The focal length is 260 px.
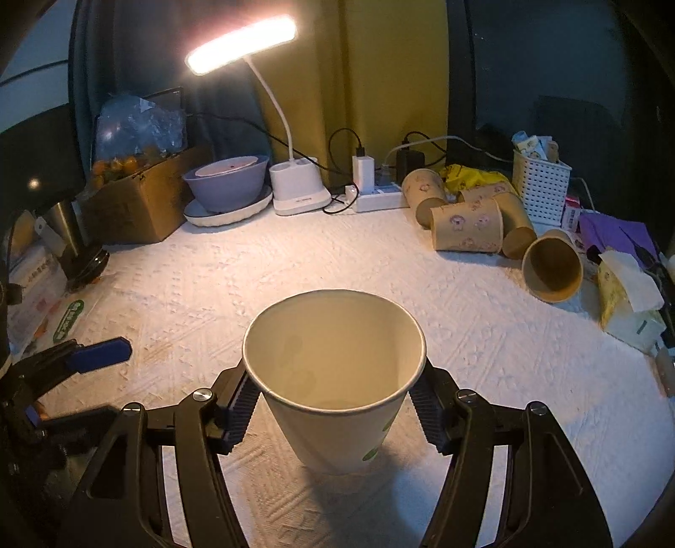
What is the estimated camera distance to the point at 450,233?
27.7 cm

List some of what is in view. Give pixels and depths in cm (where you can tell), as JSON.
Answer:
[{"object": "white paper cup", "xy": [333, 380], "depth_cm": 12.8}, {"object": "power strip", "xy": [380, 196], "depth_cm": 41.2}, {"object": "plate", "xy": [228, 218], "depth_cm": 40.0}, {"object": "white basket", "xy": [540, 190], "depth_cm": 32.1}, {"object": "cardboard box", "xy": [139, 202], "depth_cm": 33.2}, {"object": "tissue pack", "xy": [625, 295]}]

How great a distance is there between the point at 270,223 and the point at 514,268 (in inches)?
14.35

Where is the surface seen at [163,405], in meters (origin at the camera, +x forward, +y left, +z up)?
(0.157, 0.138, -0.105)

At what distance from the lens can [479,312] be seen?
0.218 meters

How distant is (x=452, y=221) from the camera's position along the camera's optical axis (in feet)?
0.895

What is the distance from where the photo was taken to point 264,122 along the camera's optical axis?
1.369ft

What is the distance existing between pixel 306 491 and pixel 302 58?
52.5 cm

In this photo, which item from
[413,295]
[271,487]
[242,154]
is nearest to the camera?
[271,487]

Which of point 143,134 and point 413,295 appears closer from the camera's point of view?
point 413,295

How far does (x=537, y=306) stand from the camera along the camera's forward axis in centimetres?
20.8

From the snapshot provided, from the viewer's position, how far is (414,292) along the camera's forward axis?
0.251 meters

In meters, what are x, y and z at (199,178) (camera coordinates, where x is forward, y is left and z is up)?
(0.365, 0.221, 0.159)

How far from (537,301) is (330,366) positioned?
0.236 metres

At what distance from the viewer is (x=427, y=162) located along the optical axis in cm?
44.4

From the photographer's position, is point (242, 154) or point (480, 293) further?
point (242, 154)

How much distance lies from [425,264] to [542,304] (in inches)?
5.75

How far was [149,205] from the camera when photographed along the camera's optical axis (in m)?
0.342
